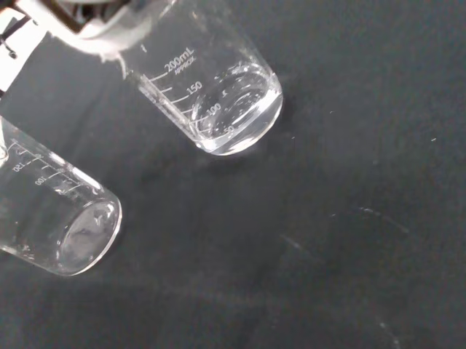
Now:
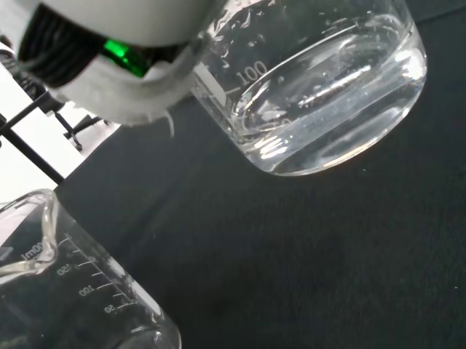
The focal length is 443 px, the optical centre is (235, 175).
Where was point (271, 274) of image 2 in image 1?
[184, 152]
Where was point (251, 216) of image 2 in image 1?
hidden
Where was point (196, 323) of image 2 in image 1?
[134, 194]
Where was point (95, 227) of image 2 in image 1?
[42, 134]
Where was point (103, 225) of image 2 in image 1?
[50, 132]
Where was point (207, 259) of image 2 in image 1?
[137, 148]
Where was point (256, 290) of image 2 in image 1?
[174, 165]
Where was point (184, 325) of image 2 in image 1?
[125, 197]
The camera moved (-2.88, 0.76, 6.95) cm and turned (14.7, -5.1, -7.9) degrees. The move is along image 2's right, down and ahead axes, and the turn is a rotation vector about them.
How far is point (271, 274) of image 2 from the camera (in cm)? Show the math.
Same point in image 1: (184, 152)
Lens distortion: small
With the camera's turn undone = (184, 152) rotated by (-14.7, 5.1, 7.9) degrees = (219, 262)
Parallax in x = 219 - 271 = -52 px
Pixels from centre = 219 - 235 = -16 px
Depth = (focal length · move right - pixels from centre · move ahead) / parallax = (443 · (-2.88) - (-16) · 6.95) / (-52) = (-1275.84 - (-111.2)) / (-52) = -1164.64 / (-52) = 22.4 cm
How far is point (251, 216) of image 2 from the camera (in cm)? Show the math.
Same point in image 1: hidden, so can't triangulate
Depth by eye ≈ 27.3 cm
